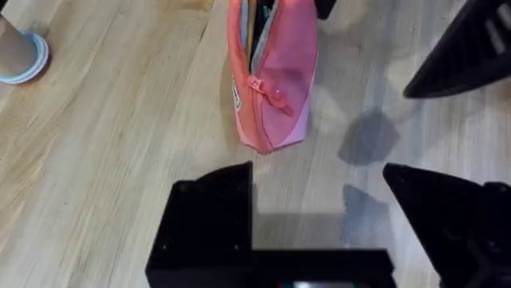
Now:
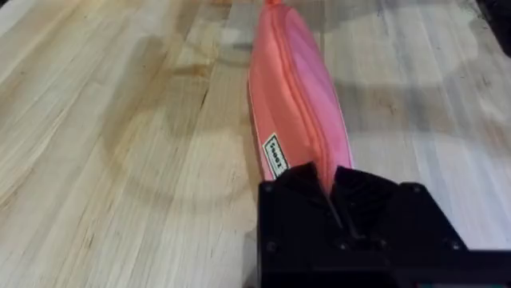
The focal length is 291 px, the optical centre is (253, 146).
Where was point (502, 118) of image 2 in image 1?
hidden
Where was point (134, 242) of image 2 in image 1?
[147, 137]
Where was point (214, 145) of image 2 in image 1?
[206, 73]
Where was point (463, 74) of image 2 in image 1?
[445, 15]
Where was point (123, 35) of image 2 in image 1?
out of view
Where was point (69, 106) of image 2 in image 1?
[103, 34]
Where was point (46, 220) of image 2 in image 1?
[94, 118]
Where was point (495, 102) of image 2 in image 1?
hidden
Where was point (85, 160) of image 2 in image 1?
[116, 78]
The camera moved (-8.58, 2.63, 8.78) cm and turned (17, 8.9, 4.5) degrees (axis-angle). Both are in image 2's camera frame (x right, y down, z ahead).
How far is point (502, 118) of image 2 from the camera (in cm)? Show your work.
Match in image 1: hidden, so can't triangulate
Estimated depth ~ 32.9 cm
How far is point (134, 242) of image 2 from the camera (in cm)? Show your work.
Match in image 1: (147, 137)
Lens distortion: small
Without the rotation = (147, 137) rotated by (-17, -8.9, -4.5) degrees = (89, 240)
Shift in x = 89 - 134 = -45 px
Pixels from centre = 89 - 253 = -164 px
Depth = (focal length * move right - pixels from centre * move ahead) / shift = (291 * (-8.58) - (-164) * 8.78) / (-45) = (-2496.78 - (-1439.92)) / (-45) = -1056.86 / (-45) = 23.5 cm
